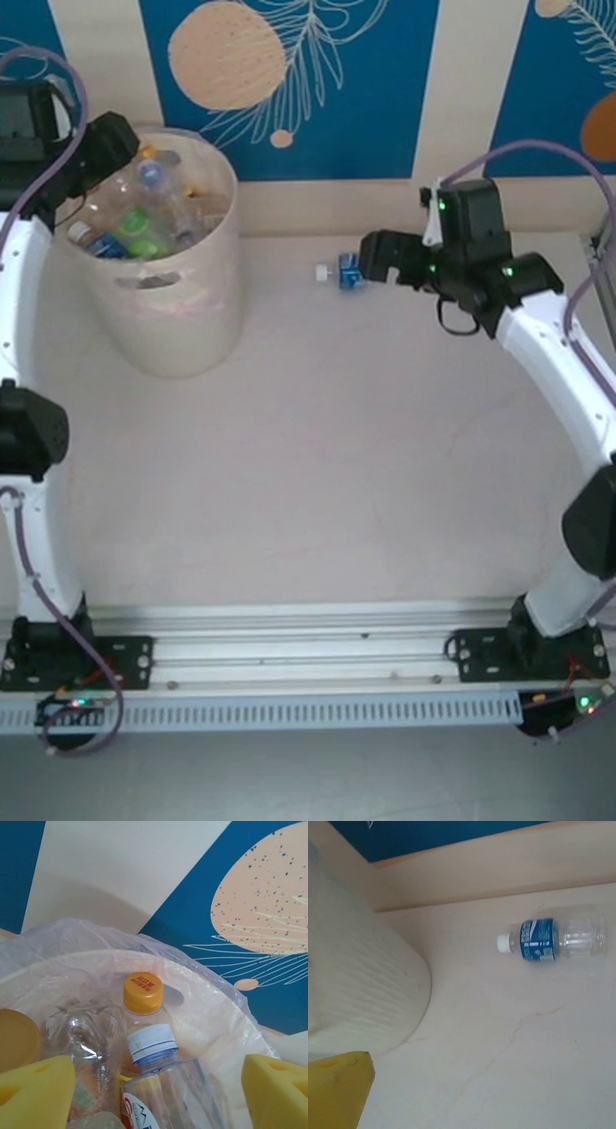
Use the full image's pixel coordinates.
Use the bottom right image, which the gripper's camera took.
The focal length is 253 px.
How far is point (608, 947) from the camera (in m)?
0.379
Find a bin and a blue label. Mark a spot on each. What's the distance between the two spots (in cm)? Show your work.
Bin: at (358, 988), depth ≈ 30.5 cm
Blue label: at (537, 938), depth ≈ 35.6 cm
Offset in the image plane ≈ 23.6 cm
Depth offset = 35.6 - 30.5 = 5.1 cm
Total distance = √(offset in the image plane² + depth offset²) = √(23.6² + 5.1²) = 24.1 cm
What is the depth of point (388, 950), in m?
0.351
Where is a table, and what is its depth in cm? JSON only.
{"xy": [559, 1039], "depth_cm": 35.2}
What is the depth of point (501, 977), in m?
0.421
